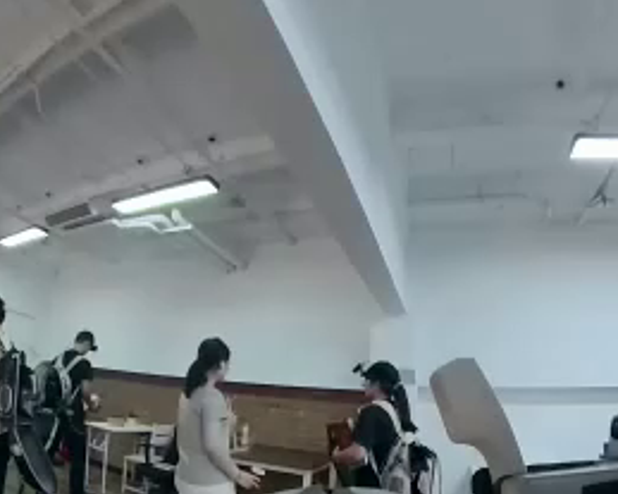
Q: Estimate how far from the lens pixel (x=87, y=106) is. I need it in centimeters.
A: 286.6 centimeters or so.
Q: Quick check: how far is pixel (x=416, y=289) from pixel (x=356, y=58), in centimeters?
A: Straight line: 229.3 centimeters.
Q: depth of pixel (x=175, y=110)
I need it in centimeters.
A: That's 291.9 centimeters.
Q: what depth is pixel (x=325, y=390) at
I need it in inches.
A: It's 134.9 inches away.
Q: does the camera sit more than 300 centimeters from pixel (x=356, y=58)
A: no
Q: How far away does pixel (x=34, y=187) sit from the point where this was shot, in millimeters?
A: Around 3987 millimeters.
